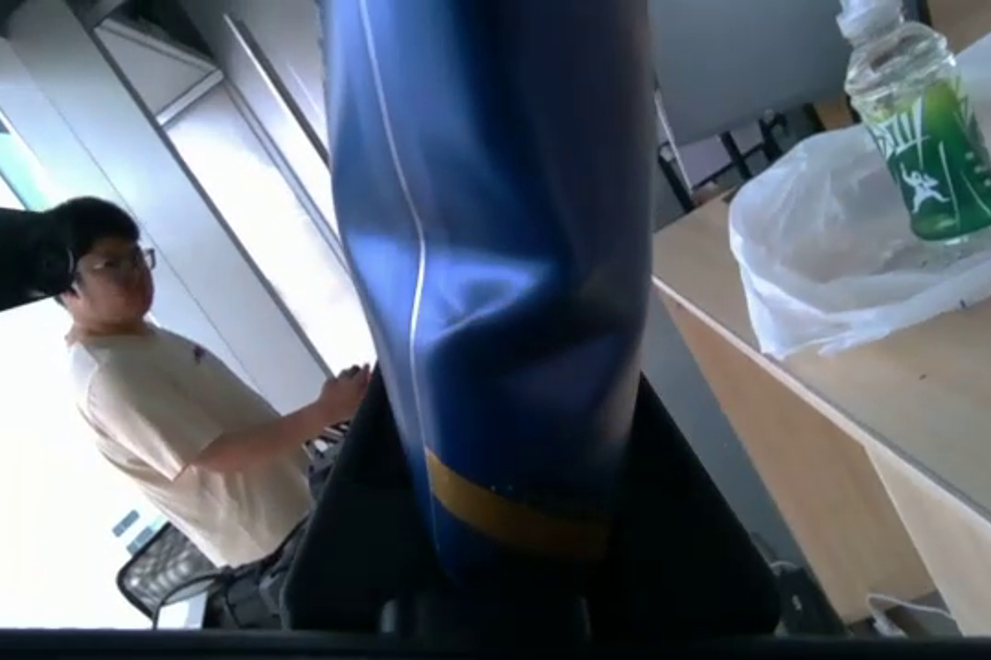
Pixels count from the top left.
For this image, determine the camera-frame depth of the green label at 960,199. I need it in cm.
approximately 54.4 cm
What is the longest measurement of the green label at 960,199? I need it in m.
approximately 0.129 m
